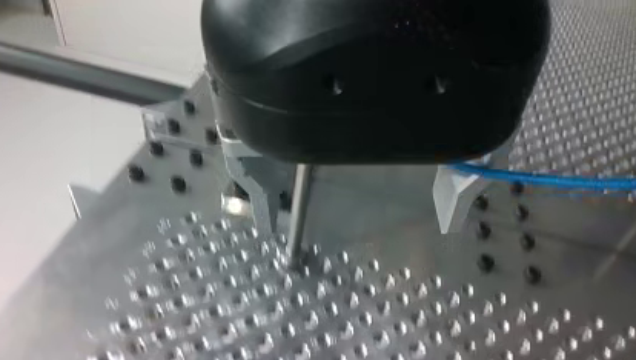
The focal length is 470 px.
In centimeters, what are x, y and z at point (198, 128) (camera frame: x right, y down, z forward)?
(-9.4, -4.1, 37.3)

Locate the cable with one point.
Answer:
[553, 180]

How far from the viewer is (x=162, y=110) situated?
0.41m

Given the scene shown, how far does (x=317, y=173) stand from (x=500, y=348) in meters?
0.17

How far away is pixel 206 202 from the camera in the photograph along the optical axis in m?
0.31

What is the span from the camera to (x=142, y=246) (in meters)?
0.28

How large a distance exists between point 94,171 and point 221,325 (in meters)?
1.23

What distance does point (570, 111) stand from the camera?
0.48 metres

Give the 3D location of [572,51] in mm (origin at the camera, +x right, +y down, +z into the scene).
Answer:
(328, -165, 607)

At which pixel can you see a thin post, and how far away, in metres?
(300, 205), 0.255 metres

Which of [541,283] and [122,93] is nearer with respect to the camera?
[541,283]

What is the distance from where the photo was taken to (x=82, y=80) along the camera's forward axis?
0.46 metres

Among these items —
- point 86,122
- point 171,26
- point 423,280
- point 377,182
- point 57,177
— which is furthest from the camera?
point 171,26

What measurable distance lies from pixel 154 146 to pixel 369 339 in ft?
0.68

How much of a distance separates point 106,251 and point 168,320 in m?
0.06

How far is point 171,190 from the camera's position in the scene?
1.041 feet

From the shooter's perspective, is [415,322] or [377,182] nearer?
[415,322]

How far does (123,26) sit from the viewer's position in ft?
5.44

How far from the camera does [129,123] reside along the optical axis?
4.908 ft
